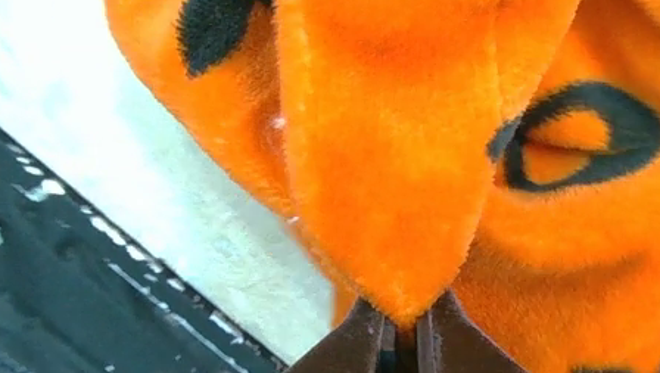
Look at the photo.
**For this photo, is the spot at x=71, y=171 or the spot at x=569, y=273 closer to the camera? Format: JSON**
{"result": "spot at x=569, y=273"}

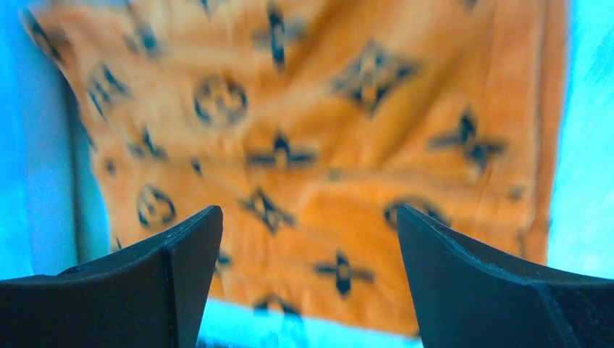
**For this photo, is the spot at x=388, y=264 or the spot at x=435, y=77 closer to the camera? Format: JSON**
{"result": "spot at x=435, y=77"}

